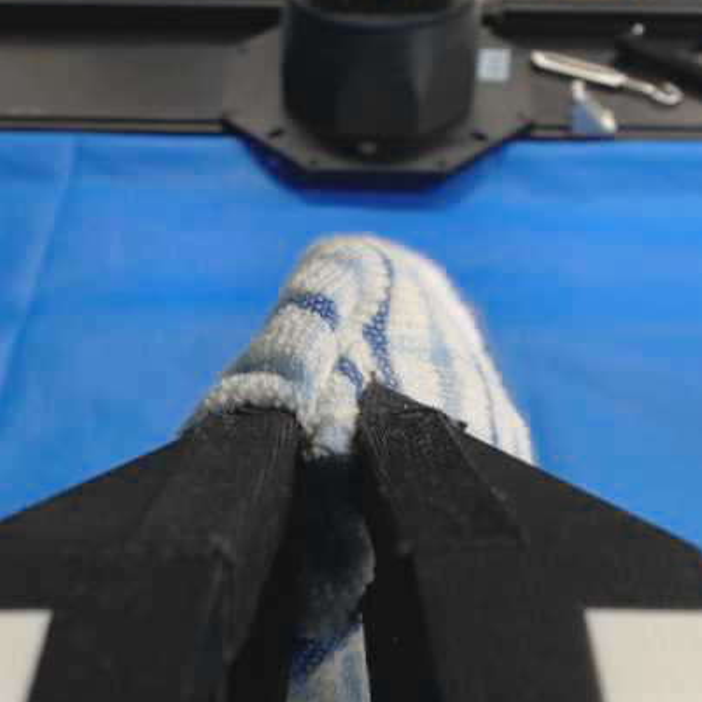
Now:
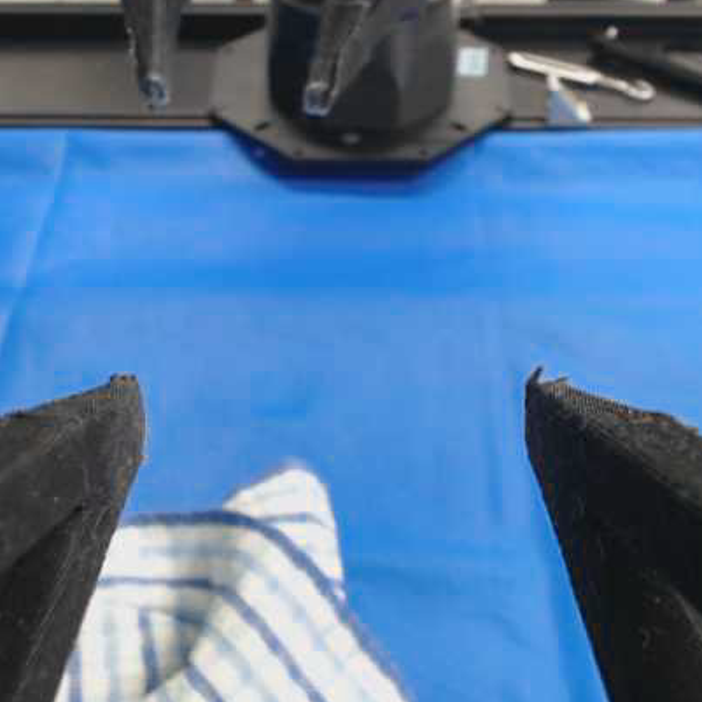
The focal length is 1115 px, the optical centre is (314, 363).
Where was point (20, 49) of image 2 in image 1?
[27, 43]
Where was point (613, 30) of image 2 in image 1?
[640, 27]
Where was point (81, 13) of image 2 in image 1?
[90, 5]
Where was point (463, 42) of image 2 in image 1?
[484, 43]
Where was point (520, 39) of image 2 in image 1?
[543, 36]
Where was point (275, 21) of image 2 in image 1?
[290, 22]
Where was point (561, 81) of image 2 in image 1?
[585, 84]
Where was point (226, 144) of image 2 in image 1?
[239, 152]
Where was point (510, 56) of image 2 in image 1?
[532, 56]
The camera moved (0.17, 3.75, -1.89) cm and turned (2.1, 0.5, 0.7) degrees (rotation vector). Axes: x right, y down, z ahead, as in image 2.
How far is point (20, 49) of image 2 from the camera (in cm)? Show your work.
In image 1: (27, 43)
Lens distortion: small
Without the rotation = (27, 43) rotated by (-2.1, -0.5, -0.7) degrees = (16, 90)
Parallax in y = 90 - 49 = 41 px
Pixels from centre = 90 - 363 = -273 px
Depth = (focal length · move down - pixels from centre · move ahead) / parallax = (1115 · 3.75 - (-273) · (-1.89)) / 41 = (4181.25 - 515.97) / 41 = 3665.28 / 41 = 89.4 cm
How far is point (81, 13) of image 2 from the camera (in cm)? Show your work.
In image 1: (90, 5)
Lens distortion: small
Without the rotation = (90, 5) rotated by (-2.1, -0.5, -0.7) degrees = (78, 52)
Parallax in y = 52 - 13 = 39 px
Pixels from centre = 52 - 363 = -311 px
Depth = (focal length · move down - pixels from centre · move ahead) / parallax = (1115 · 3.75 - (-311) · (-1.89)) / 39 = (4181.25 - 587.79) / 39 = 3593.46 / 39 = 92.1 cm
